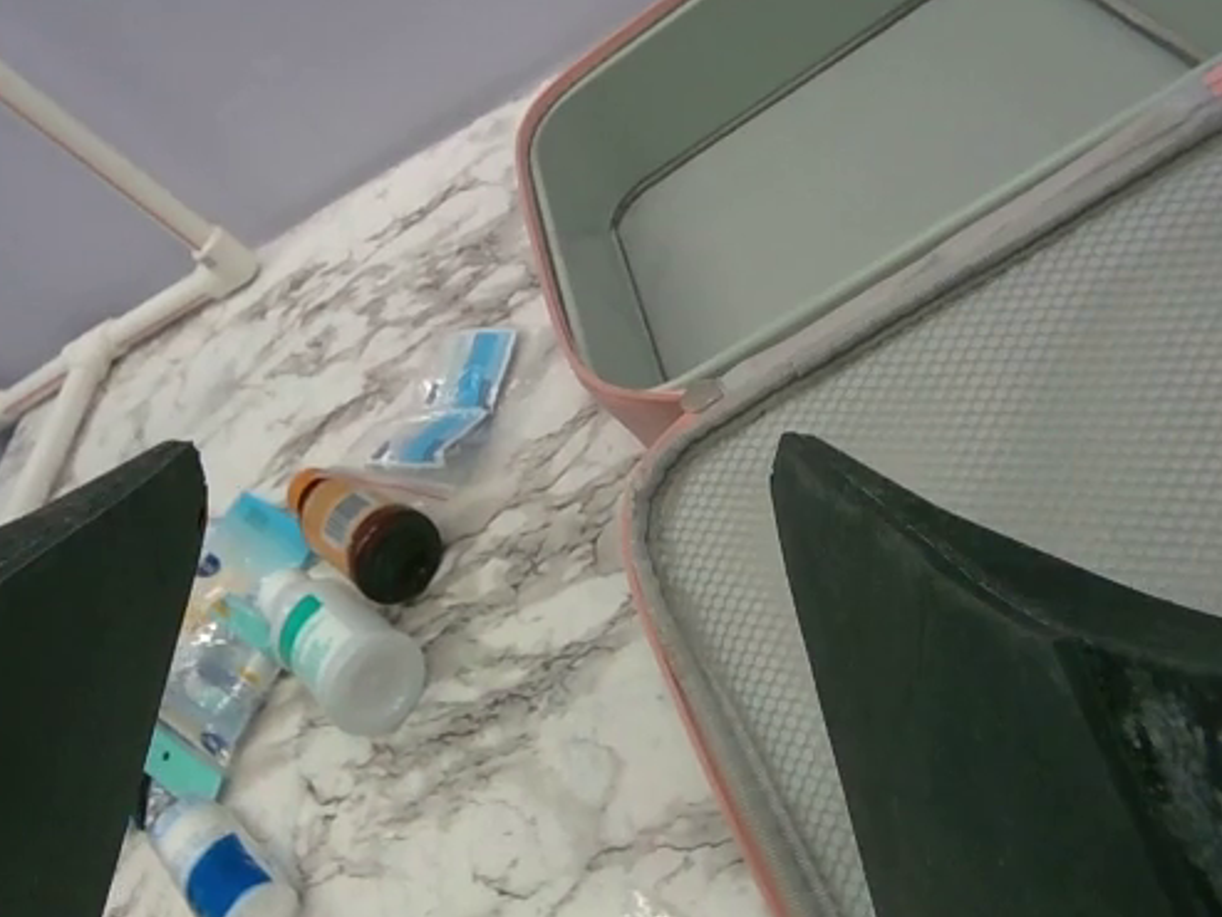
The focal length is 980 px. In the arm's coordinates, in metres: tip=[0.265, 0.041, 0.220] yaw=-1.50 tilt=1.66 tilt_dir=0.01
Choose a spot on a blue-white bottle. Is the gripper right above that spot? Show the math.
Blue-white bottle: at (229, 886)
Spot straight below the gripper: (956, 845)
Offset right in the image ≈ -0.270 m
Offset up in the image ≈ 0.031 m, after correcting for the viewing angle (in raw pixels, the point is below the landing spot)
Image right, in the arm's axes = (cos(yaw), sin(yaw)) = (cos(-1.50), sin(-1.50)) = (0.071, -0.997)
Image up, in the arm's axes = (-sin(yaw), cos(yaw)) = (0.997, 0.071)
Move = offset right × image right + offset up × image up = -0.270 × (0.071, -0.997) + 0.031 × (0.997, 0.071) = (0.012, 0.271) m
Goal = tip + move = (0.265, 0.041) + (0.012, 0.271) = (0.277, 0.312) m
Distance to move = √(0.012² + 0.271²) = 0.271 m
Lined up (within 0.02 m)? 0.271 ≥ 0.02, so no
